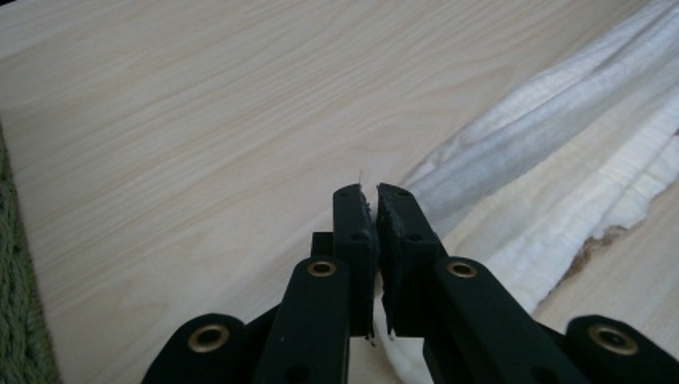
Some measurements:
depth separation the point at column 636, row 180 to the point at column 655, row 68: 1.4in
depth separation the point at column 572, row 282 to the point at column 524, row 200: 0.9in
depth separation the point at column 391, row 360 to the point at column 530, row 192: 2.0in
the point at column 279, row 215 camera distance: 7.0in
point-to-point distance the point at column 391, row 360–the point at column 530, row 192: 4.2in
